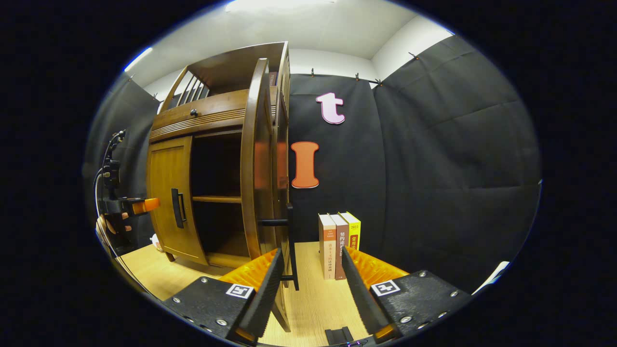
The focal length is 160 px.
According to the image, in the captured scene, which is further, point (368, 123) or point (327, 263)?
point (368, 123)

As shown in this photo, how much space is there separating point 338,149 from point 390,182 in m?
0.464

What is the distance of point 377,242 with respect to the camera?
1.003 m

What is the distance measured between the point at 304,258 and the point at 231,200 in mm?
556

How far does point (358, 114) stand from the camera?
1.065m

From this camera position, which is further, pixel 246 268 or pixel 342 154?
pixel 342 154

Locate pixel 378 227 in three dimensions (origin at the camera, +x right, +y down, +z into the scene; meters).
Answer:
(0.514, 0.428, 1.013)

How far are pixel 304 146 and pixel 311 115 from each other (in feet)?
0.895

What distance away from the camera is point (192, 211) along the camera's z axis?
41.0 centimetres

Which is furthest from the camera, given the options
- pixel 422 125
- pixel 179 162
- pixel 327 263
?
pixel 422 125

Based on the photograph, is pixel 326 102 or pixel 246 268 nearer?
pixel 246 268

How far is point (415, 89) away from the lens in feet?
2.244

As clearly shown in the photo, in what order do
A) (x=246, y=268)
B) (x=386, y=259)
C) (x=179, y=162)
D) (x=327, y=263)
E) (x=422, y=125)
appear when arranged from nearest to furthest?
(x=246, y=268)
(x=179, y=162)
(x=327, y=263)
(x=422, y=125)
(x=386, y=259)

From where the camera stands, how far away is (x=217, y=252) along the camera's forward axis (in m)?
0.521

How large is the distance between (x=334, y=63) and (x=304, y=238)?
2.216 metres

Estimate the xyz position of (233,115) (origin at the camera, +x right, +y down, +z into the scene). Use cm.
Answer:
(-24.7, -22.7, 41.8)

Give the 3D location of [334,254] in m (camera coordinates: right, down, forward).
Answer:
(0.091, 0.325, 0.499)

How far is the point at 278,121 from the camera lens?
1.501 ft

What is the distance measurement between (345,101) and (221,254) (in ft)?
4.516

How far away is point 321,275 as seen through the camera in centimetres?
54.8

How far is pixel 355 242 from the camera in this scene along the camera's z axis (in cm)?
49.6

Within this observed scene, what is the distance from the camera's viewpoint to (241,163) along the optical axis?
12.8 cm

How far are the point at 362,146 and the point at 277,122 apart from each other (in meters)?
0.779
